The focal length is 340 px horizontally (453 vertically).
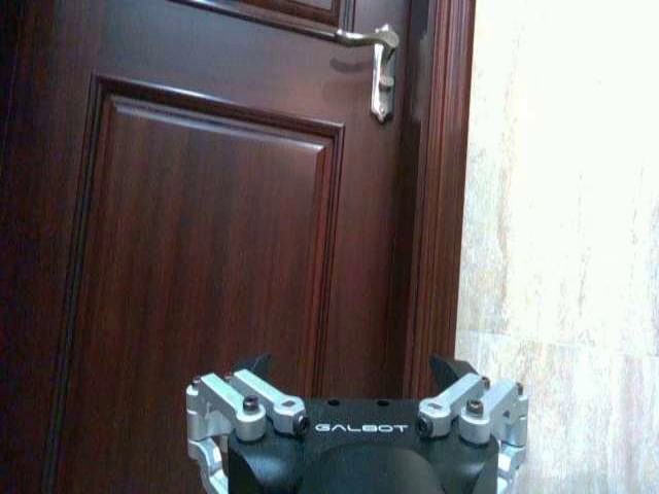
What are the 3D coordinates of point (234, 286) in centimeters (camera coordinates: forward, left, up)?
(58.0, 17.1, -4.4)

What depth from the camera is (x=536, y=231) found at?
572 millimetres

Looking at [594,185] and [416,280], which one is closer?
[416,280]

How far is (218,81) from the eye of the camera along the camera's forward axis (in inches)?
23.19

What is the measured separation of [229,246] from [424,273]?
328 mm

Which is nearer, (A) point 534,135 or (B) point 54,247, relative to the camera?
(B) point 54,247

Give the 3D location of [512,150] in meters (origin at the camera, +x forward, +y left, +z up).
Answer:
(0.572, -0.304, 0.130)

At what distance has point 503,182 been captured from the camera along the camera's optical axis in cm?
56.6

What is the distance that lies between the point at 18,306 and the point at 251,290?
35.0cm

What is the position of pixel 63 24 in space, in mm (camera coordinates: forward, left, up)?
(549, 439, 279)

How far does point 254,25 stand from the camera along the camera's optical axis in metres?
0.606

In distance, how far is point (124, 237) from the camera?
1.811 feet

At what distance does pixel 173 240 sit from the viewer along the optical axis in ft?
1.856

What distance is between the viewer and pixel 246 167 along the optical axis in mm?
592

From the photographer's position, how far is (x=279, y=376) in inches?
23.03

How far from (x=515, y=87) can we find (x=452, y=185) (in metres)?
0.190

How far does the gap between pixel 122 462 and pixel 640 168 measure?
975mm

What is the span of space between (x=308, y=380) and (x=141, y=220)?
13.60 inches

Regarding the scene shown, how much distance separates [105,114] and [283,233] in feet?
1.065

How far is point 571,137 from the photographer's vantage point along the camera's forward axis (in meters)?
0.593
